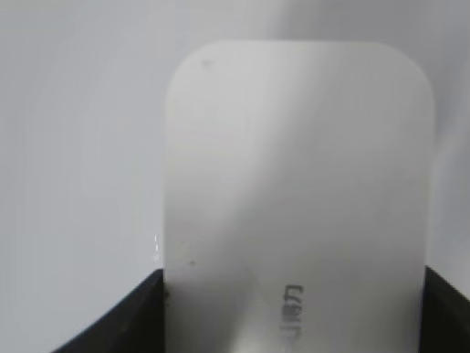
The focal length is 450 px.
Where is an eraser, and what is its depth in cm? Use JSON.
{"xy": [297, 238], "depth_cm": 10.6}
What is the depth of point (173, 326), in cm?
10.8
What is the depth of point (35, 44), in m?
0.24
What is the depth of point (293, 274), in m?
0.11
